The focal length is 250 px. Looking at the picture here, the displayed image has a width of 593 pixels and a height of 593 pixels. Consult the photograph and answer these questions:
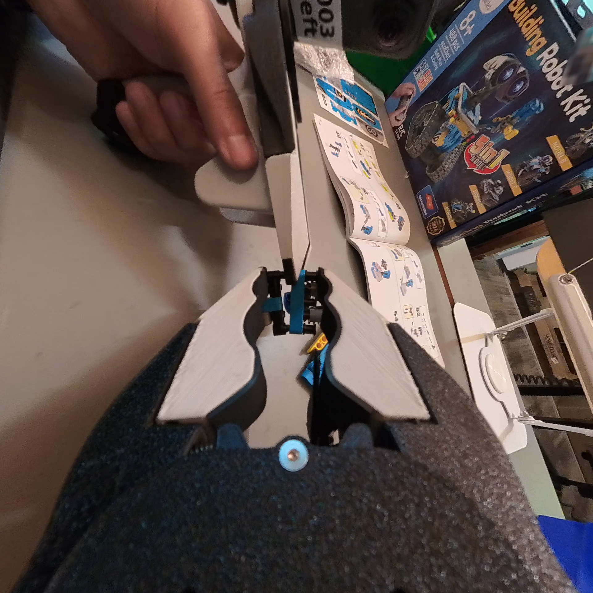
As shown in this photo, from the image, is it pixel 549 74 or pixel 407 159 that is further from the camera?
pixel 407 159

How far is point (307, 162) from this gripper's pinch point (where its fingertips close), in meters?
0.206

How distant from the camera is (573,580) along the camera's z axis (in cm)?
26.4

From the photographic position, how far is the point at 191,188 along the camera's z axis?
7.73 inches

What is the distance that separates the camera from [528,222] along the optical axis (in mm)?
1263

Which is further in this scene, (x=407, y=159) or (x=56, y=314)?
(x=407, y=159)

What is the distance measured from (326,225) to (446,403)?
0.801 ft

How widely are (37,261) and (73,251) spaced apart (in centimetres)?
1.6

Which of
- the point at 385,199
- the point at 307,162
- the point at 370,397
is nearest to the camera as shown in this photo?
the point at 370,397

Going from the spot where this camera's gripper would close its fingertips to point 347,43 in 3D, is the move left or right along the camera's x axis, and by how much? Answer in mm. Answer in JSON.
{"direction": "right", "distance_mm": 33}

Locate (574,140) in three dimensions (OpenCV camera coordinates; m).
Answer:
(0.320, -0.179, 0.286)

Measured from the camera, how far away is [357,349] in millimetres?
82

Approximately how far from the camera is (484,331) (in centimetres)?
44.9

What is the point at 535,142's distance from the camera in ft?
1.032

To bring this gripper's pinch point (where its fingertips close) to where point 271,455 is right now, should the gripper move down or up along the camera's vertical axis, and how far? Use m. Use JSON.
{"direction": "down", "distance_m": 0.048}

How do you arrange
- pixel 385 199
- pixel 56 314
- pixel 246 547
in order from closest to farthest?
1. pixel 246 547
2. pixel 56 314
3. pixel 385 199

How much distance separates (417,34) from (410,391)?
195 mm

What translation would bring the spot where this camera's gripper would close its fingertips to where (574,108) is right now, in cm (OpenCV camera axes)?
(31.9, -20.0, 13.3)

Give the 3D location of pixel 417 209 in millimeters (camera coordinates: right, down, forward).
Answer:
(219, -158, 450)

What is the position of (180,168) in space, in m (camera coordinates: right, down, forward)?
(-0.091, -0.101, 0.196)

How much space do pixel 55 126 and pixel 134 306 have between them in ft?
0.402

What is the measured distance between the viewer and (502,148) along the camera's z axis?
34.4cm

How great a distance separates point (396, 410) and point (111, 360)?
0.146 meters

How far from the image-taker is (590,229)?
0.302 meters

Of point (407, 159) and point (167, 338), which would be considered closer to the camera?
point (167, 338)

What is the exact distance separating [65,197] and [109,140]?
55 millimetres

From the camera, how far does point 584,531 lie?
1.044 feet
